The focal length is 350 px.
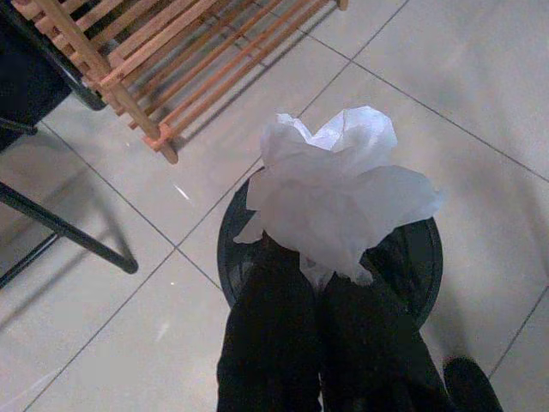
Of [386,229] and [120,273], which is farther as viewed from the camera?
[120,273]

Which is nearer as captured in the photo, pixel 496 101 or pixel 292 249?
pixel 292 249

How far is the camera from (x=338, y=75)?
734 millimetres

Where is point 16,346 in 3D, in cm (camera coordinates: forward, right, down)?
(64.0, -48.2, 26.2)

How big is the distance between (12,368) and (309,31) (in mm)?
893

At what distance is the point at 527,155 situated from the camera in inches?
25.74

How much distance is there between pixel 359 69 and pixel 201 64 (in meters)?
0.335

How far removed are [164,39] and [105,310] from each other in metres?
0.487

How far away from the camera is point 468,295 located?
0.592 meters

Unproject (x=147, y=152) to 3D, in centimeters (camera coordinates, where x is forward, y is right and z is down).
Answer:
(71.9, -26.6, -11.1)

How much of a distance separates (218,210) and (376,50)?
481 millimetres

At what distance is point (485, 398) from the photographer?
51.2cm

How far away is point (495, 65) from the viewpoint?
709 millimetres

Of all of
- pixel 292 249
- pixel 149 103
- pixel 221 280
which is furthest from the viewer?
pixel 149 103

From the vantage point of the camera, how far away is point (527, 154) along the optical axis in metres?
0.655

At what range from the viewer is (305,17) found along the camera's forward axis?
0.740m

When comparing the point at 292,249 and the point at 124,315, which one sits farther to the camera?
the point at 124,315

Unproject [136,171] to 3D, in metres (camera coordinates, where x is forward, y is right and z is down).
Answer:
(0.711, -0.286, -0.071)

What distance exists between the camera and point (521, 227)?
617 mm

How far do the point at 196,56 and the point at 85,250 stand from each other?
0.464 meters

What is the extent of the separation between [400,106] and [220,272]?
52.3 cm

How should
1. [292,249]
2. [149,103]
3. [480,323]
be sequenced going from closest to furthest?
[292,249]
[480,323]
[149,103]

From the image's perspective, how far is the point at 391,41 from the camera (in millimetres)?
742
